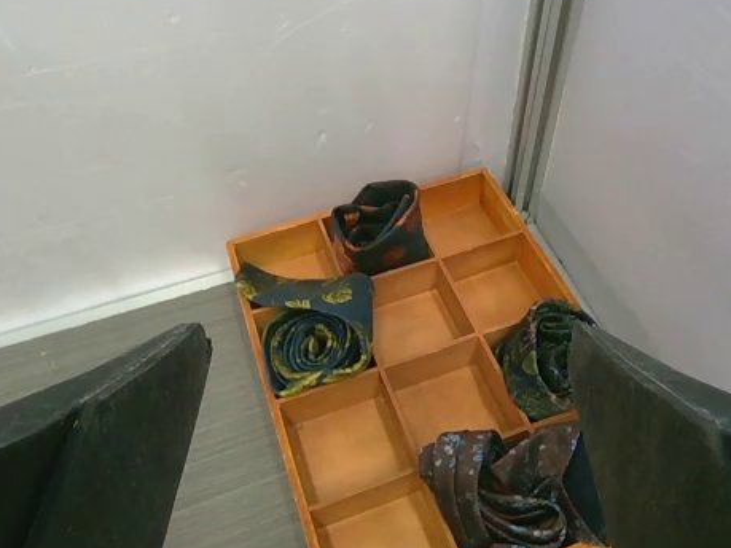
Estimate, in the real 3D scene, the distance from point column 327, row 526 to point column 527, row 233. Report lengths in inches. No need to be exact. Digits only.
12
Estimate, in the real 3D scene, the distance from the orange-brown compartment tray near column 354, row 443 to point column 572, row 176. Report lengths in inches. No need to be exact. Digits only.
12
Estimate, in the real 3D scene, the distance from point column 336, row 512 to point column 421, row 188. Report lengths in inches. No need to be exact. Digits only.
12
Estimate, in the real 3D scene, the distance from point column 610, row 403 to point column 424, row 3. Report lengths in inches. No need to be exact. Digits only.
17
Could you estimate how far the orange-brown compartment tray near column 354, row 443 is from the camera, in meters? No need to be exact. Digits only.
0.50
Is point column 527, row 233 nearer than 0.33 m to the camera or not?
no
